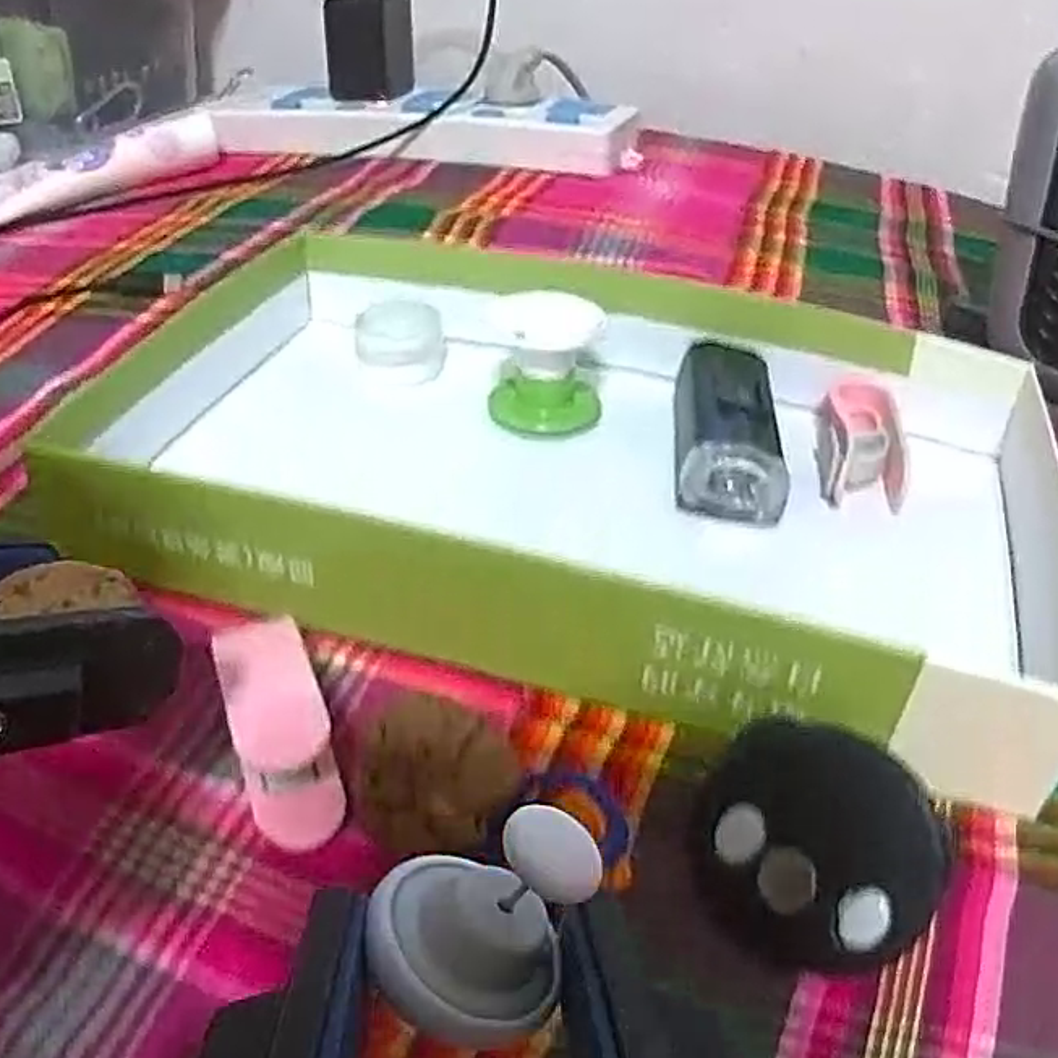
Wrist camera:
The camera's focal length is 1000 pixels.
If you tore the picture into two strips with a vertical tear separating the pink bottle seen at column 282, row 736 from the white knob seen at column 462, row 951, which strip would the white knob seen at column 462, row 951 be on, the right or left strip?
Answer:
right
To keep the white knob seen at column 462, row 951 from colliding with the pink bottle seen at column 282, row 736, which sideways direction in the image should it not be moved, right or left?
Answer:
left
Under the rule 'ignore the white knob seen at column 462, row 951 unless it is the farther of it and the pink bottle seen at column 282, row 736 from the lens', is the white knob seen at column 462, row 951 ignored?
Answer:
yes
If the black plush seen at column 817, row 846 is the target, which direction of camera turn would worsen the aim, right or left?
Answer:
left
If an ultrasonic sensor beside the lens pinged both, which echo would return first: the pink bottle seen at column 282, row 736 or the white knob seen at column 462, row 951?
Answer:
the white knob
